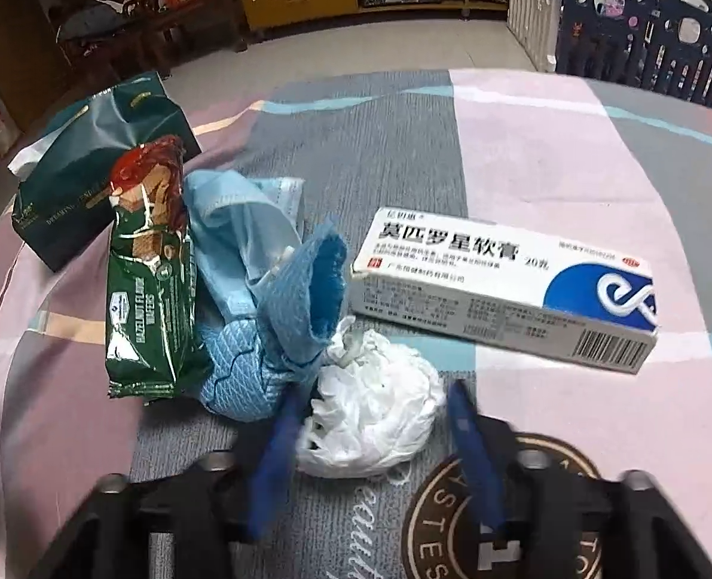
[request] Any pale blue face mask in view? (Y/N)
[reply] Y.
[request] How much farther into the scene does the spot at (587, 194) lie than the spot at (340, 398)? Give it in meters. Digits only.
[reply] 0.06
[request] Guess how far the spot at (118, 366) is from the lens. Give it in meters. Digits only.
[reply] 0.12
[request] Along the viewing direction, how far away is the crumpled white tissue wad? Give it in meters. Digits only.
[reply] 0.12
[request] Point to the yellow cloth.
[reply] No yellow cloth in this image.
